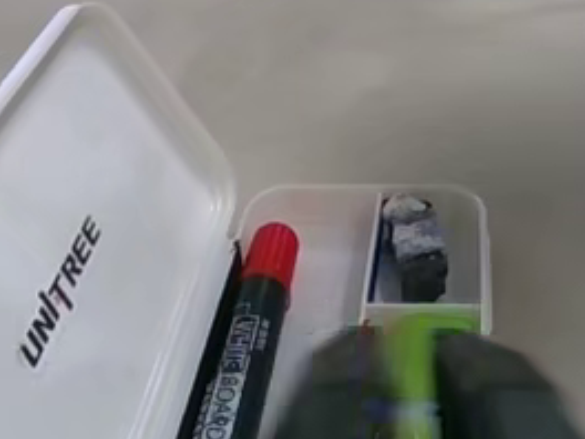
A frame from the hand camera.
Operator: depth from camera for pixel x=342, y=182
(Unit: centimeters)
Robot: About 32.7 cm.
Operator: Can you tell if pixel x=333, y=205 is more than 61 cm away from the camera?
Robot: No.
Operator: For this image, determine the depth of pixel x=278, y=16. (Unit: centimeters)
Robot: About 44.7 cm.
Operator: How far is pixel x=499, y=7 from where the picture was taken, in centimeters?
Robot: About 43.0 cm.
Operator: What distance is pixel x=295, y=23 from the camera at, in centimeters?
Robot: About 44.0 cm.
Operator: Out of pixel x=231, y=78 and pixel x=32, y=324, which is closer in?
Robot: Pixel x=32, y=324.
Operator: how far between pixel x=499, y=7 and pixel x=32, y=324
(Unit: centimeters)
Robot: About 31.2 cm.
